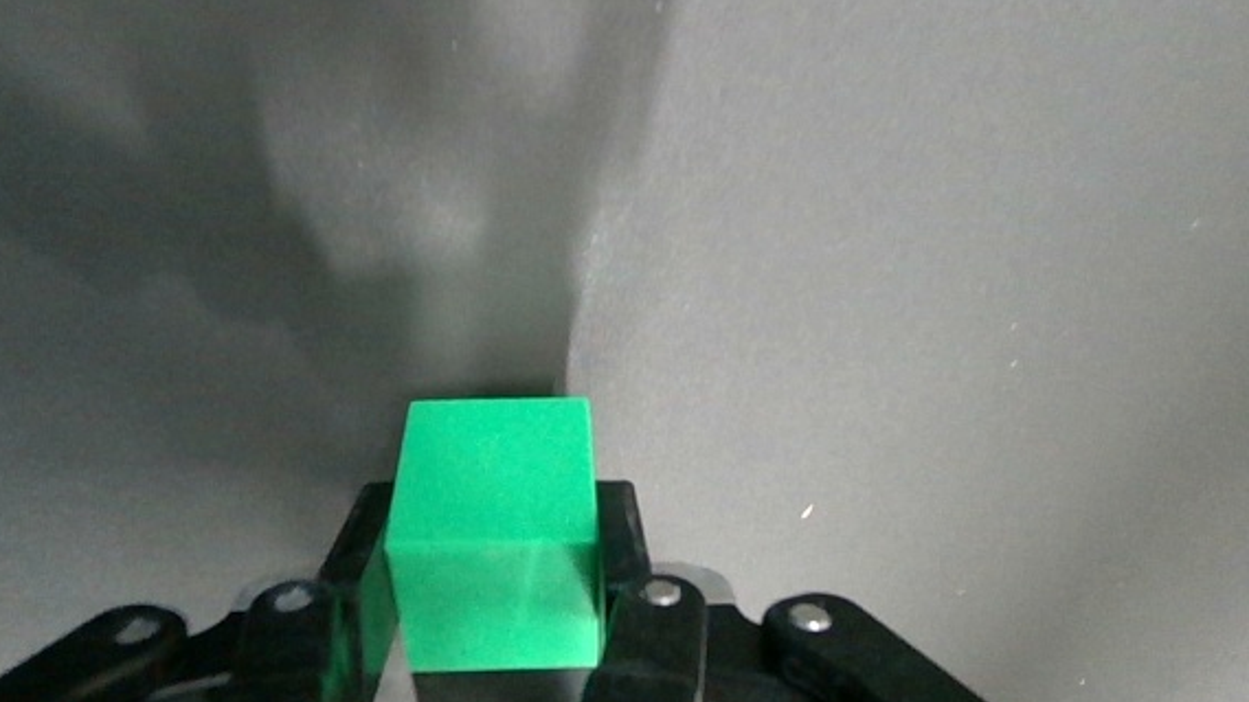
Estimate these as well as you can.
> Report the longest visible dimension of the green cube at (490,534).
1) 4.7 cm
2) 7.5 cm
1
> What's the depth to the green cube at (490,534)?
1) 21.7 cm
2) 13.7 cm
3) 54.8 cm
4) 34.5 cm
2
> Confirm or deny: the green cube at (490,534) is wider than 5 cm.
1) Yes
2) No
2
